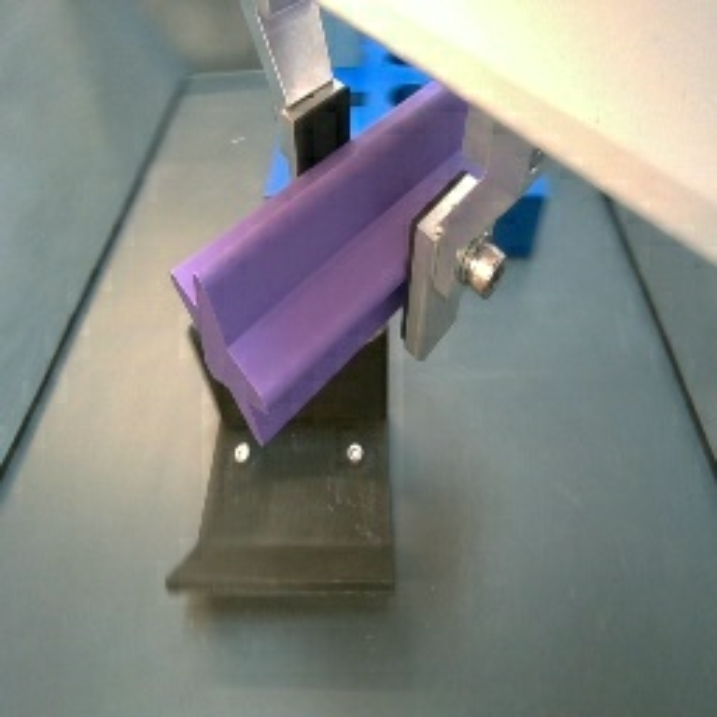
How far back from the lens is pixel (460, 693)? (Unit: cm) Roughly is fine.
23
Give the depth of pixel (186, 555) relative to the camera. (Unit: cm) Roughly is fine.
27
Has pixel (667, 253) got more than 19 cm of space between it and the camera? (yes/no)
Yes
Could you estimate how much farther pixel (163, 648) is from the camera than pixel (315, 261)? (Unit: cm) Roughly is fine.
12
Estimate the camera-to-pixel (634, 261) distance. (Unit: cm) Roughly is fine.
37
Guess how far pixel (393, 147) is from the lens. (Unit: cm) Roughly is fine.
13
